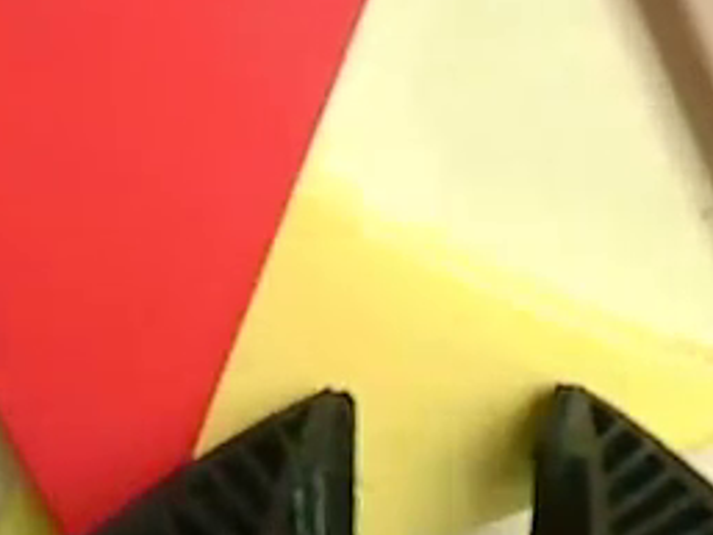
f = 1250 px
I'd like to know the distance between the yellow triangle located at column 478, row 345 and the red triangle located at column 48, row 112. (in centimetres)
4.7 cm

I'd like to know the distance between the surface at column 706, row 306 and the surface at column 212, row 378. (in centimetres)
5.3 cm

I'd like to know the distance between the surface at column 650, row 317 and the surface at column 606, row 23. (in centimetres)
3.2 cm

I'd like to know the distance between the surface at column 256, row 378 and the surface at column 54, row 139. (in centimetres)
3.2 cm

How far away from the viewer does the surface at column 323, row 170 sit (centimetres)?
12.6 cm

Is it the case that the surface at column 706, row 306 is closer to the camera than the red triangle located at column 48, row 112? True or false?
False

